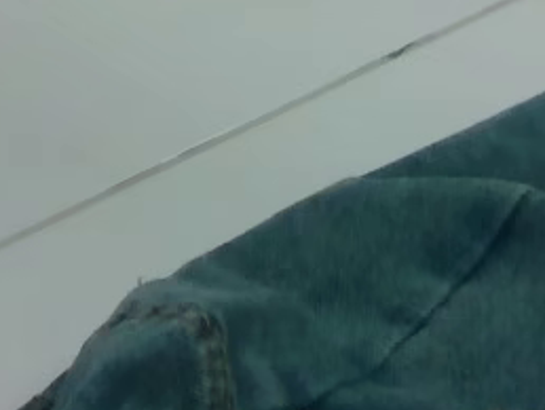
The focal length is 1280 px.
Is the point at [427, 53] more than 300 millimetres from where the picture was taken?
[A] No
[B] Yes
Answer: [B]
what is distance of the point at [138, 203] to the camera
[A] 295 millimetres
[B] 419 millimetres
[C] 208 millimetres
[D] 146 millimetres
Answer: [B]
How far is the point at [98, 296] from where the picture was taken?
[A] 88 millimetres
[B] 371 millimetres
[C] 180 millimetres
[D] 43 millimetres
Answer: [B]
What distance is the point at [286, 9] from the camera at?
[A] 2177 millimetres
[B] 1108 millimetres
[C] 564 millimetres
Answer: [C]
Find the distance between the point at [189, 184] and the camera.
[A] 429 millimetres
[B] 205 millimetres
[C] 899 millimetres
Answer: [A]
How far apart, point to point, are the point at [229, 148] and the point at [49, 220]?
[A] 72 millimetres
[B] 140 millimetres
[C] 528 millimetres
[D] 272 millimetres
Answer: [A]
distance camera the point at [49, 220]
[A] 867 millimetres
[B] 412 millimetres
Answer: [B]
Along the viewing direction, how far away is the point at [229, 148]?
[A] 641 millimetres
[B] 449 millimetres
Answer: [B]
